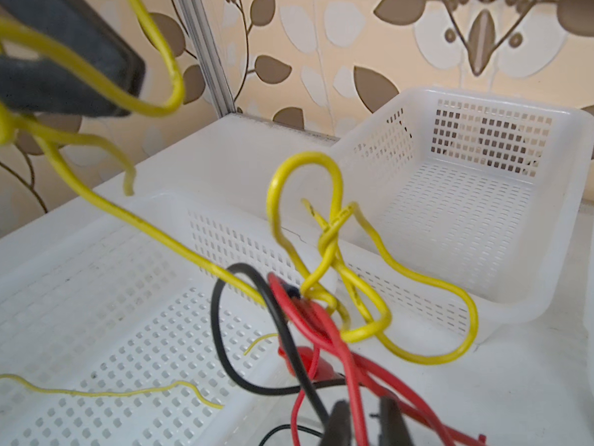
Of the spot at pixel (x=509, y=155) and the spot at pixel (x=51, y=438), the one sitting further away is the spot at pixel (x=509, y=155).
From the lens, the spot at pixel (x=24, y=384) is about 35.7 centimetres away.
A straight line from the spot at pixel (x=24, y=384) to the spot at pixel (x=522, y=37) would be 63.7 centimetres long.
